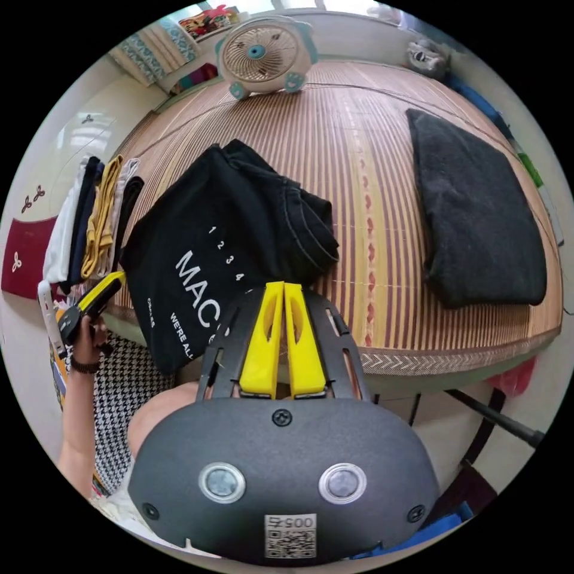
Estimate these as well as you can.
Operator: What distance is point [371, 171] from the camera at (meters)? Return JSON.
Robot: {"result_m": 0.219}
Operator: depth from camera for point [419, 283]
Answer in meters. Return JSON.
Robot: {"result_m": 0.186}
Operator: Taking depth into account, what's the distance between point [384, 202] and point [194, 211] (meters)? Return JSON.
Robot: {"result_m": 0.318}
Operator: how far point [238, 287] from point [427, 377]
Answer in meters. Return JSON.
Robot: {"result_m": 0.309}
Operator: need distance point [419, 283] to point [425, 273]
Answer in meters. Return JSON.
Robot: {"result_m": 0.033}
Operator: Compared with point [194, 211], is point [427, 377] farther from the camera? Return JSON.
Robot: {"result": false}
